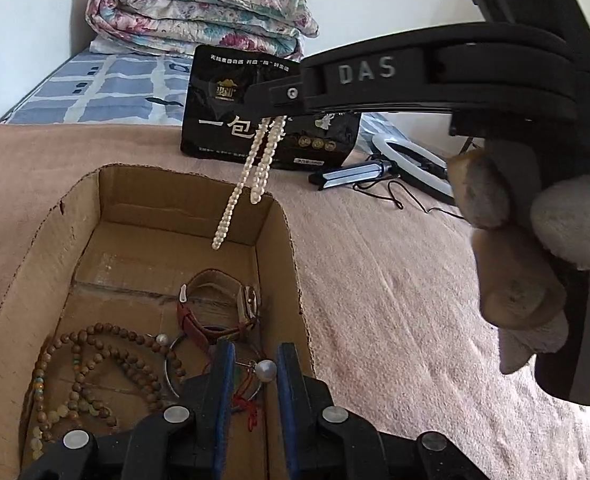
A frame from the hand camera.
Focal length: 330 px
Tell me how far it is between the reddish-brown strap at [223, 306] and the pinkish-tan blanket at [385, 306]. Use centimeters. around 16.6 cm
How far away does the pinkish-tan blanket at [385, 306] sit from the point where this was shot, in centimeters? around 32.1 cm
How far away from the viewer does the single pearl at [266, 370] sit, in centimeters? around 11.7 cm
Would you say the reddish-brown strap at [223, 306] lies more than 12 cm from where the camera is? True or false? true
